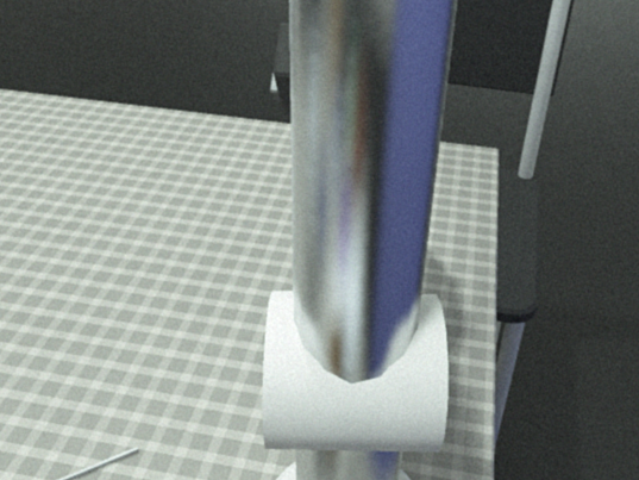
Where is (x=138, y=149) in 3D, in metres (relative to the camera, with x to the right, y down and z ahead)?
(-0.209, -0.105, 0.822)

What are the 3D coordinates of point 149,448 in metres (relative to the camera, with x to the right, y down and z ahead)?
(-0.118, 0.144, 0.505)

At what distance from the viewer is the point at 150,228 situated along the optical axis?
70.4 centimetres

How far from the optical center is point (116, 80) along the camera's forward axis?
107.17 inches

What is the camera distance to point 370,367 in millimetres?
310

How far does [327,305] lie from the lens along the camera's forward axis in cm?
29.1

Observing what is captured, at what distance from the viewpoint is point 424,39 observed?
224 millimetres

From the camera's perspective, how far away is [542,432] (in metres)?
1.45

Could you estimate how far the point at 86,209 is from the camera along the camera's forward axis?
0.73 m

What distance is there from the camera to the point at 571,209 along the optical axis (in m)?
2.08

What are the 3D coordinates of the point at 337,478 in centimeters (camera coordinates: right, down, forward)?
(0.9, 11.8, 35.9)

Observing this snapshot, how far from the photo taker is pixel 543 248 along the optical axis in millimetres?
1929

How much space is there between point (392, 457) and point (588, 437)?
123.2cm
